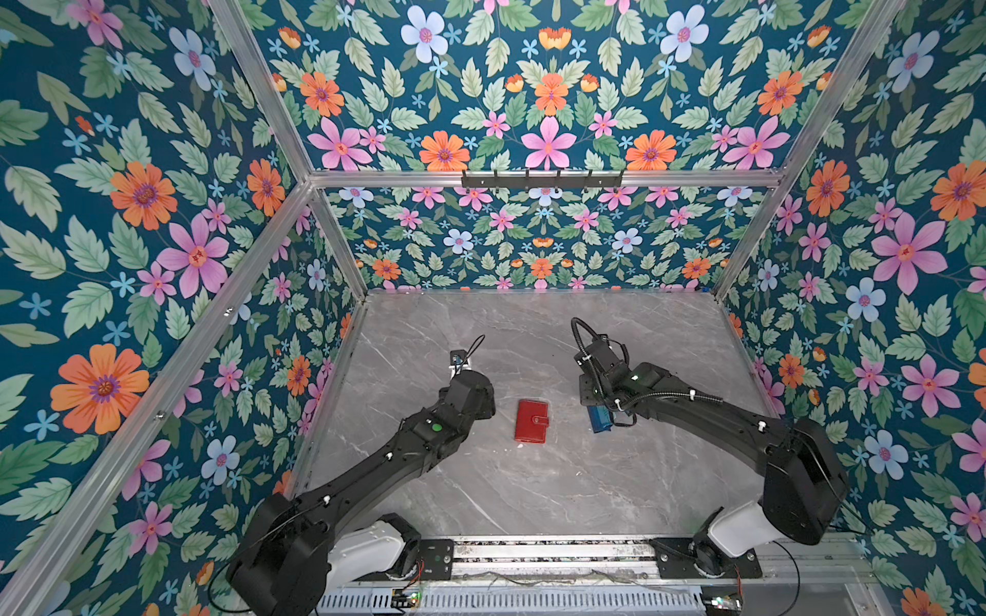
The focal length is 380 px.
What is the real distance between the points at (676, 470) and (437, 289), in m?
0.888
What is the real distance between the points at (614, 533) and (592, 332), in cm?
43.2
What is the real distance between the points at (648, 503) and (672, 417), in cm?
37.3
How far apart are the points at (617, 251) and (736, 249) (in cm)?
35.3
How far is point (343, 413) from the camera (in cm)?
96.6
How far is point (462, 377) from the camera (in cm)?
64.8
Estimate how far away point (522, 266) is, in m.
1.194
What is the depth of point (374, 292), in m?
1.263
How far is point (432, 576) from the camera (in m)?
0.741
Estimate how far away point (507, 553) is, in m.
0.772
